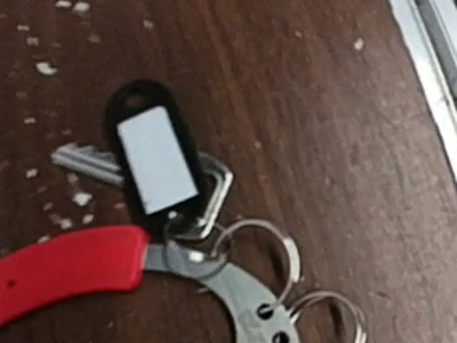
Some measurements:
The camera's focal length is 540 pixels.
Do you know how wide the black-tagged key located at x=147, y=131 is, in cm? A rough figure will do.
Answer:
Probably around 2 cm.
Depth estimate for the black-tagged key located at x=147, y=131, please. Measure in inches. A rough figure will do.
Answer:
6 in or so.
